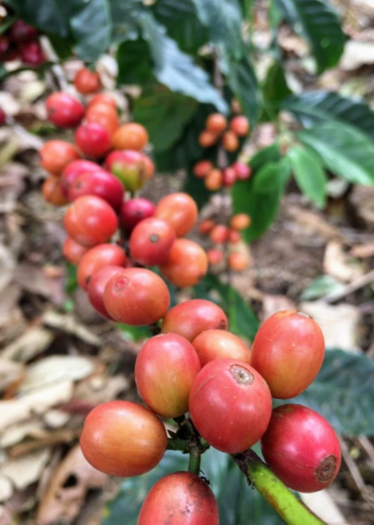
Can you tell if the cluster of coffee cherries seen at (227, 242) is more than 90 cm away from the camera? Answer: no
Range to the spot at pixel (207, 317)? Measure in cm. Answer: 24.8 cm.
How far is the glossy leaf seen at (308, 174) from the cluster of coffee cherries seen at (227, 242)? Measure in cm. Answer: I get 7.2 cm.
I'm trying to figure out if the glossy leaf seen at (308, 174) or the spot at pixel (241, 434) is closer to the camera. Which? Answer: Pretty sure it's the spot at pixel (241, 434).
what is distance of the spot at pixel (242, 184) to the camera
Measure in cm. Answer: The depth is 43.3 cm.
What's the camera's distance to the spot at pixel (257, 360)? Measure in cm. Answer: 23.1 cm.
